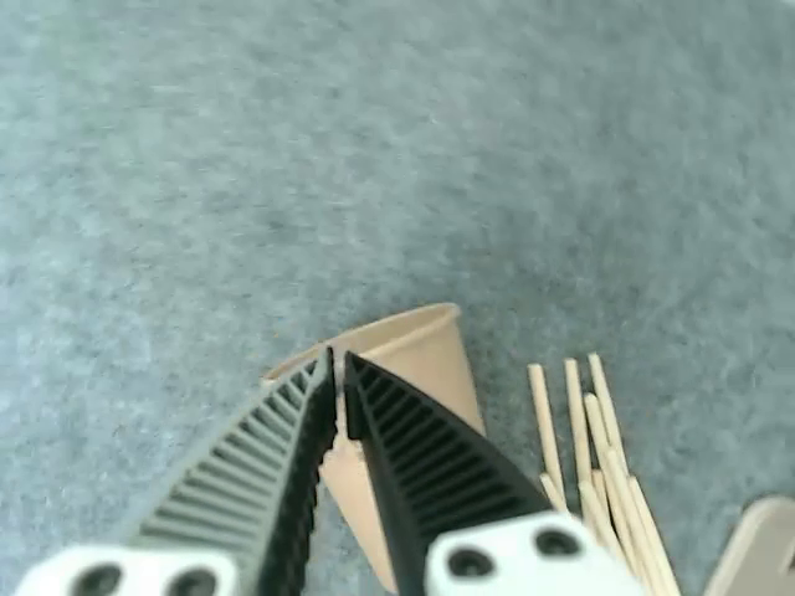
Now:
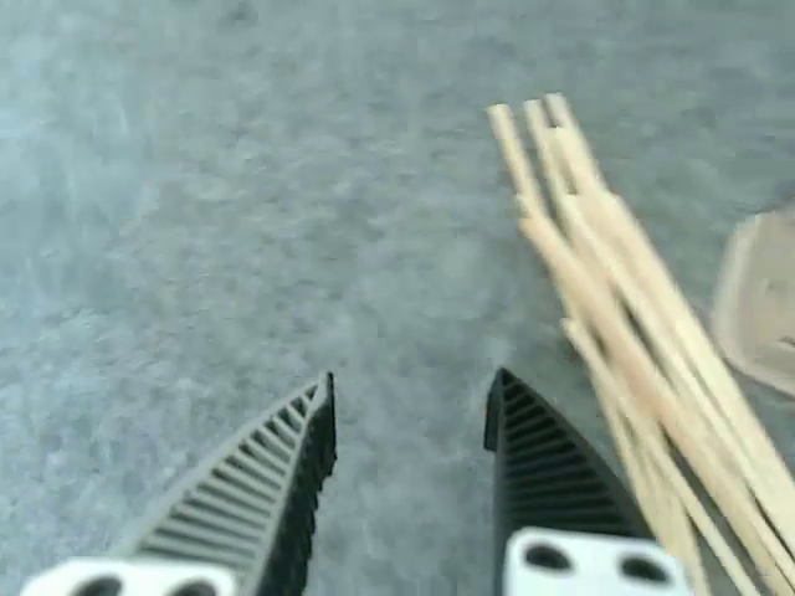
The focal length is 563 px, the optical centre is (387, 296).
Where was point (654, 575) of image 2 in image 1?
on the gripper
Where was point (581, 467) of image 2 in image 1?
on the gripper
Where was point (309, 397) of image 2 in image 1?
on the gripper
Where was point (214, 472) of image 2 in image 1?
on the gripper
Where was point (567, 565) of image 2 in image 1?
on the gripper
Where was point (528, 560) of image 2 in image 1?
on the gripper
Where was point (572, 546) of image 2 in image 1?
on the gripper
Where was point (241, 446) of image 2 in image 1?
on the gripper
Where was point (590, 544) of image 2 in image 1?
on the gripper
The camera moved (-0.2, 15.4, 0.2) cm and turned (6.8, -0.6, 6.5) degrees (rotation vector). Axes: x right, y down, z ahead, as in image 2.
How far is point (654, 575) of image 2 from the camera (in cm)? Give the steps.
Same point in image 1: it moves with the camera, so can't triangulate
Depth ≈ 7.4 cm
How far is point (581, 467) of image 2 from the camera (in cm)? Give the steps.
Same point in image 1: it moves with the camera, so can't triangulate
Depth ≈ 9.7 cm
